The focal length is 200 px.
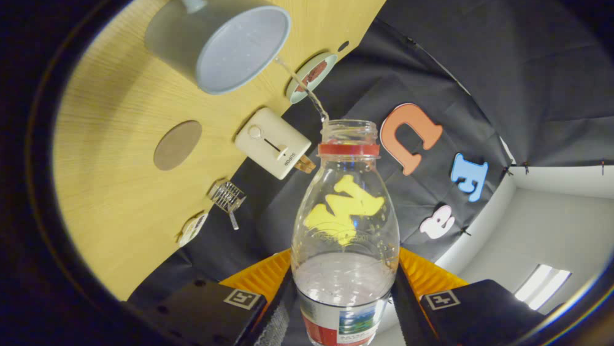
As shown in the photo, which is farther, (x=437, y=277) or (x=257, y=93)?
(x=257, y=93)

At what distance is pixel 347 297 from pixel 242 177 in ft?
2.56

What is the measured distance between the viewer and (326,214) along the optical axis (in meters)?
0.09

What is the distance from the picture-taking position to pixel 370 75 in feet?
2.37

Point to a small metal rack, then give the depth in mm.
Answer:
[227,196], 579 mm

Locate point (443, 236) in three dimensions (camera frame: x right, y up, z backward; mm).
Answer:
(843, -486, -1009)

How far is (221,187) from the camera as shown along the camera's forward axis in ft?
1.88

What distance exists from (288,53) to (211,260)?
3.685ft

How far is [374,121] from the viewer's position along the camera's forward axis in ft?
2.57

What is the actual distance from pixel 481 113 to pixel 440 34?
1.890ft

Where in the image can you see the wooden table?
[112, 123]

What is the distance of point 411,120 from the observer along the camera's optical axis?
0.79m

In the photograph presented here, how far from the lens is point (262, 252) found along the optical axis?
911 millimetres

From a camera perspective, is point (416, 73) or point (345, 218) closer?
point (345, 218)

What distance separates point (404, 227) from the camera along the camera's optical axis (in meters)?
0.95

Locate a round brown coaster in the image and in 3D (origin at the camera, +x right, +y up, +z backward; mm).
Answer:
(177, 145), at (-205, 45, -263)

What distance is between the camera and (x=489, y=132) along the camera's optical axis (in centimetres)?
79.0

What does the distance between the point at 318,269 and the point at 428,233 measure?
3.915 feet

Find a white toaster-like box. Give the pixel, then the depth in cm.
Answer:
(272, 142), 43.7 cm

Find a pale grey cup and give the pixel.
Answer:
(219, 40)

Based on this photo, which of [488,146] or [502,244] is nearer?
[488,146]

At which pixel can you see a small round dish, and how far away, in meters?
(313,77), 0.521 meters

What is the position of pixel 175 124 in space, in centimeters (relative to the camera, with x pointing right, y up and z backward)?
(-19.2, 7.4, -23.4)
